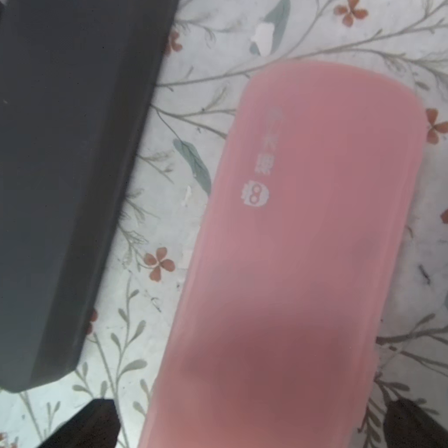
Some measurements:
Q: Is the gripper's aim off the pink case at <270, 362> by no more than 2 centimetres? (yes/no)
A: yes
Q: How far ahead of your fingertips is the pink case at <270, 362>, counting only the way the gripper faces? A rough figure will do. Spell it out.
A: two centimetres
